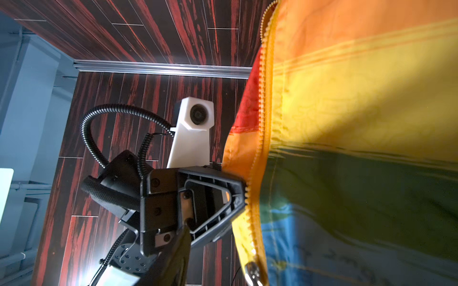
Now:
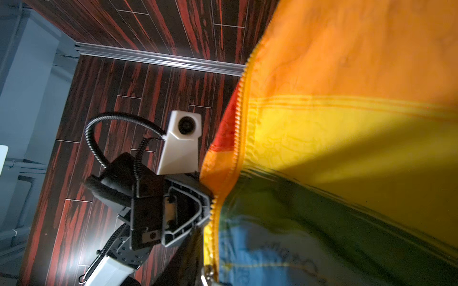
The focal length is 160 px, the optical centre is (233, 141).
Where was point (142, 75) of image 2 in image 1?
[140, 86]
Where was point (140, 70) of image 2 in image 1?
[138, 81]
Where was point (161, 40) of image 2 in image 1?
[157, 50]
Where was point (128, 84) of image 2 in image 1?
[128, 96]
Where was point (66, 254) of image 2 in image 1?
[75, 272]
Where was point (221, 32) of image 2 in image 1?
[215, 35]
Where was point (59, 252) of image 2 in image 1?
[67, 271]
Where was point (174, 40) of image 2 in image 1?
[170, 49]
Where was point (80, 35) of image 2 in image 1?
[79, 52]
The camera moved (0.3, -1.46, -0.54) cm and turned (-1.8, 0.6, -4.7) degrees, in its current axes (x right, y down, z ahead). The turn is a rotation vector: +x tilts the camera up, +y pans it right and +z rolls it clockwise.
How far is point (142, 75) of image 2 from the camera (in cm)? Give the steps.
Same point in image 1: (140, 86)
Lens distortion: small
Without the rotation = (140, 86) rotated by (1.8, -0.6, 4.7) degrees = (142, 72)
Disparity in y = 72 - 75 = -3 px, too small to triangulate
Estimated depth ~ 78.8 cm
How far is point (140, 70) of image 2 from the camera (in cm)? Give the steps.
Same point in image 1: (138, 81)
Lens distortion: small
Without the rotation = (138, 81) rotated by (1.8, -0.6, 4.7) degrees = (140, 67)
Disparity in y = 67 - 70 = -3 px, too small to triangulate
Estimated depth ~ 79.2 cm
